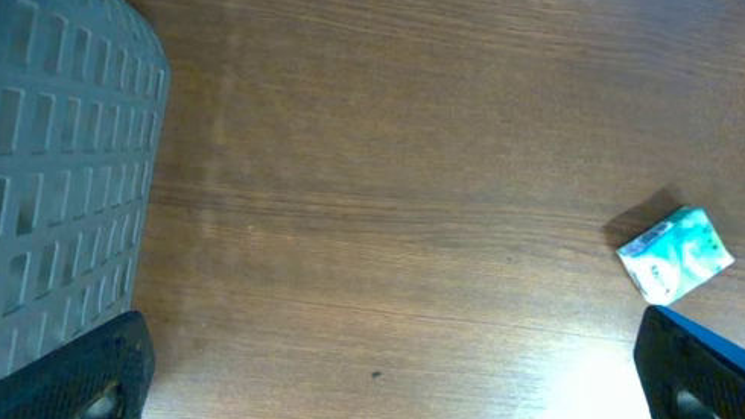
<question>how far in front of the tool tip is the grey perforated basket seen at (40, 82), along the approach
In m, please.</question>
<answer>Around 0.137 m forward.</answer>
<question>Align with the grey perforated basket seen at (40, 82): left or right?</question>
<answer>My answer: left.</answer>
